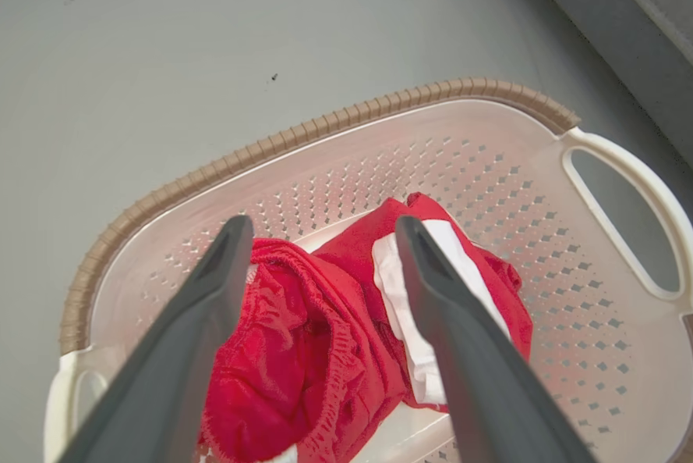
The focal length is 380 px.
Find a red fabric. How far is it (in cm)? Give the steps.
Location: (306, 336)
Edge pixels: (278, 239), (388, 414)
Size in pixels = sqrt((388 - 278)**2 + (414 - 239)**2) = 207 px
Physical size ~ 12.8 cm
Distance from the camera = focal length * physical size / size in pixels = 380 * 12.8 / 207 = 23.5 cm
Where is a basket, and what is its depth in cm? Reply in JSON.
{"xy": [306, 129], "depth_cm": 20.3}
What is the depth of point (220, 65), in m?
0.396
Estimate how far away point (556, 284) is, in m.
0.265
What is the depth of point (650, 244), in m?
0.365
